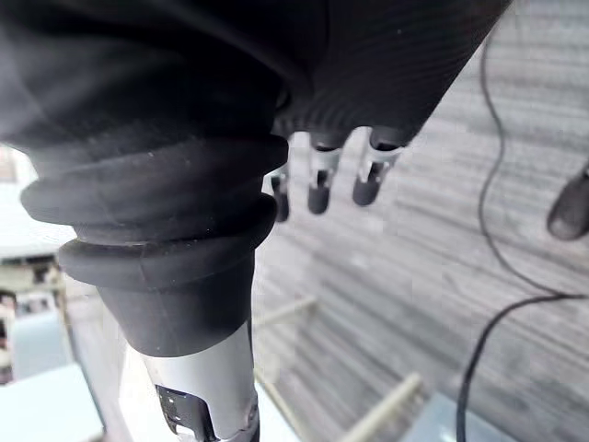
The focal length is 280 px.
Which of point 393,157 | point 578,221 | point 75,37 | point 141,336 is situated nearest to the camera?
point 75,37

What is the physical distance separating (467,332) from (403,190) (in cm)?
35.5

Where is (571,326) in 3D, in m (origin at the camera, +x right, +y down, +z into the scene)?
(0.534, 0.178, 0.508)

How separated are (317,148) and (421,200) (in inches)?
23.04

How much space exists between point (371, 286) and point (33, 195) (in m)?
0.784

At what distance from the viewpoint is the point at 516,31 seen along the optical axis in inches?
19.60

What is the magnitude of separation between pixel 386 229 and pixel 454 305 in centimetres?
22.8

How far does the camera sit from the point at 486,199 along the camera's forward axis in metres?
0.569

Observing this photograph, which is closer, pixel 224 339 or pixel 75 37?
pixel 75 37

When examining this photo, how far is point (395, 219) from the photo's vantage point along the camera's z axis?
69.4 centimetres

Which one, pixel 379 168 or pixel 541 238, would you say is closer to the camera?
pixel 379 168

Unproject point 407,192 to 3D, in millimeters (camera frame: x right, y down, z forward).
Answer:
(289, -93, 666)

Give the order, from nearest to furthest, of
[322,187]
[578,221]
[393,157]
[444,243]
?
[393,157]
[322,187]
[578,221]
[444,243]

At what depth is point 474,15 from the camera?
0.064 m

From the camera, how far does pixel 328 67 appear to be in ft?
0.224

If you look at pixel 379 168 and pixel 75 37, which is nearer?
pixel 75 37

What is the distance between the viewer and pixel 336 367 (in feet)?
2.892

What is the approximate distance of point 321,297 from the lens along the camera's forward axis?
2.878 ft

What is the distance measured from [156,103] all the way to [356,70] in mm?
53

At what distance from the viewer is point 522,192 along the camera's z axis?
531 mm

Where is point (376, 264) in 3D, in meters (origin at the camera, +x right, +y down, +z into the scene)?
(0.241, 0.089, 0.744)

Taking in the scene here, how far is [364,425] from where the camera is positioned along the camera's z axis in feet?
1.692

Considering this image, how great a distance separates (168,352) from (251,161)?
4.9 cm
